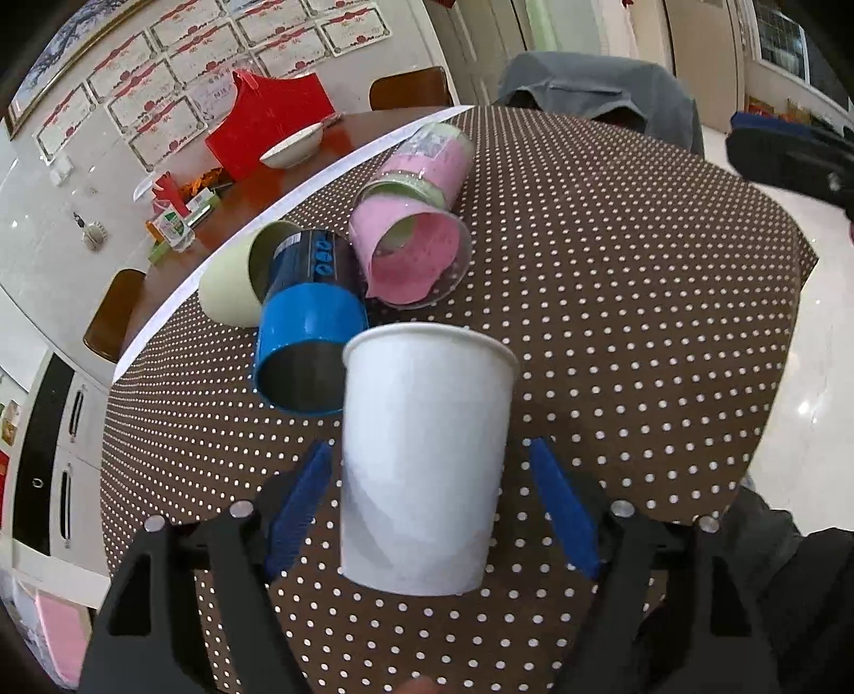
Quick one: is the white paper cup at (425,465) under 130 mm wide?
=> Yes.
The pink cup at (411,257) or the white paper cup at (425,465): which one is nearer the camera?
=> The white paper cup.
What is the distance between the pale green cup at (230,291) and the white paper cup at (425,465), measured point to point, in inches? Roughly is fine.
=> Roughly 8 in.
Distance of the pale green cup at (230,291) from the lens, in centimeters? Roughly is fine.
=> Roughly 21 cm.
